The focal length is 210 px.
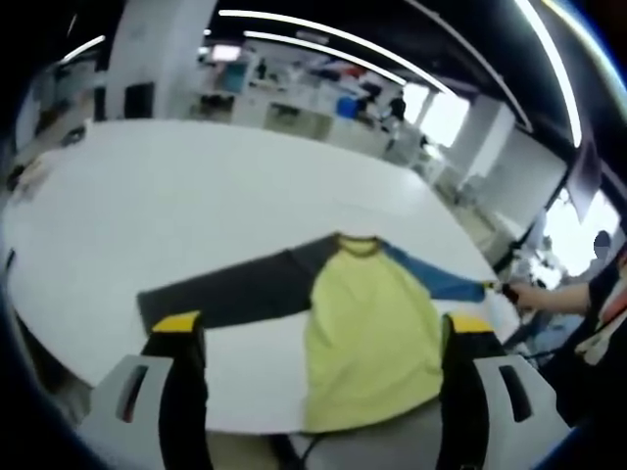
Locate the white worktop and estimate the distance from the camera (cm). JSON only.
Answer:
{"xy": [196, 197], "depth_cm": 46.6}

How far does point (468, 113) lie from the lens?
3.238 metres

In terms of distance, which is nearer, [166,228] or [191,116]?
[166,228]

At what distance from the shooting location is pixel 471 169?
332.5cm

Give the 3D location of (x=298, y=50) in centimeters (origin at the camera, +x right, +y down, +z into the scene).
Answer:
(-64.0, -478.8, 403.0)

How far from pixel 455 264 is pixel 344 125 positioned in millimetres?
2129

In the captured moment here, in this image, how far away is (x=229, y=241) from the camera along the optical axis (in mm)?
407

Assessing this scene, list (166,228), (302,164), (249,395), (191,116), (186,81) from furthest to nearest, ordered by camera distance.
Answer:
1. (191,116)
2. (186,81)
3. (302,164)
4. (166,228)
5. (249,395)

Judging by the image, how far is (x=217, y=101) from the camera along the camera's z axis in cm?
321.9

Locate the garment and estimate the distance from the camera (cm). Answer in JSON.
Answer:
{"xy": [367, 339], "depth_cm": 33.4}

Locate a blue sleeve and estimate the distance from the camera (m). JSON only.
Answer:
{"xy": [431, 279], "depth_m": 0.523}

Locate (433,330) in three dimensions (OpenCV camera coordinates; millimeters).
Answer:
(253, 231, 383)

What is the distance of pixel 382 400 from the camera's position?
0.248m

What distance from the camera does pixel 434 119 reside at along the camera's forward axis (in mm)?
4273

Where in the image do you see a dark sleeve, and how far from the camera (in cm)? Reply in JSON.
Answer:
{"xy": [230, 295], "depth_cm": 32.2}

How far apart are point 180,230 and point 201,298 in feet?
0.566

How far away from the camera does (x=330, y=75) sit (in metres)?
4.559

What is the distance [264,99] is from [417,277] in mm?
2280

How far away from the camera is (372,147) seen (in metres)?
2.494

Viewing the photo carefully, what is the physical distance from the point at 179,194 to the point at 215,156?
259 millimetres

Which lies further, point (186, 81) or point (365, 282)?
point (186, 81)
